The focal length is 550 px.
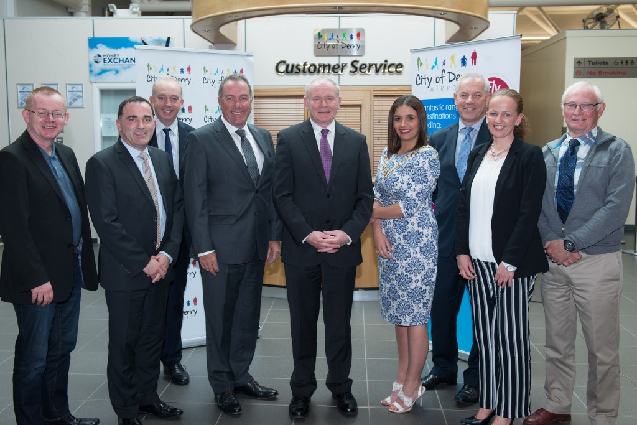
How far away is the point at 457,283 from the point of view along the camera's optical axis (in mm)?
3531

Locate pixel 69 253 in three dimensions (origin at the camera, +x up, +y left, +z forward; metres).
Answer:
(-0.20, 1.23, 2.70)

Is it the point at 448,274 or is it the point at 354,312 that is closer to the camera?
the point at 448,274

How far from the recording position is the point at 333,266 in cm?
309

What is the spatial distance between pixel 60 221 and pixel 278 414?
163 cm

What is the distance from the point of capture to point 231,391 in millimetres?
3312

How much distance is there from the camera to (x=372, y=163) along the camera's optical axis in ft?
23.2

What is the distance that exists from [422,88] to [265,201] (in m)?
2.00

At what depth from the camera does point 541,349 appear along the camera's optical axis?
439 centimetres

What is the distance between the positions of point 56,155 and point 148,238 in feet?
2.02

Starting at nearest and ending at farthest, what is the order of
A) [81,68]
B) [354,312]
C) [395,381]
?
[395,381] < [354,312] < [81,68]

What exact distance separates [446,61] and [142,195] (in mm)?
2697

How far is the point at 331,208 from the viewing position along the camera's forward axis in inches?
120

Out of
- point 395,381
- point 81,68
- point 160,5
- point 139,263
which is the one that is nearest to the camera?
point 139,263

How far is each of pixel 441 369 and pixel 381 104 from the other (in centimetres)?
418

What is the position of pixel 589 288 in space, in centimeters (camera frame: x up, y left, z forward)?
(-39, -140, 283)

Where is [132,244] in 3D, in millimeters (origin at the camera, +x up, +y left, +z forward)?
(-164, 943, 2777)

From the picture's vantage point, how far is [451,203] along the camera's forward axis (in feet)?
11.3

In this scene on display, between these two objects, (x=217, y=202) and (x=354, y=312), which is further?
(x=354, y=312)

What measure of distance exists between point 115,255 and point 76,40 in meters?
6.74

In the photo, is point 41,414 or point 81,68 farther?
point 81,68

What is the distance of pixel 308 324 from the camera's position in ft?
10.4

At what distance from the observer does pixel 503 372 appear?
281 centimetres
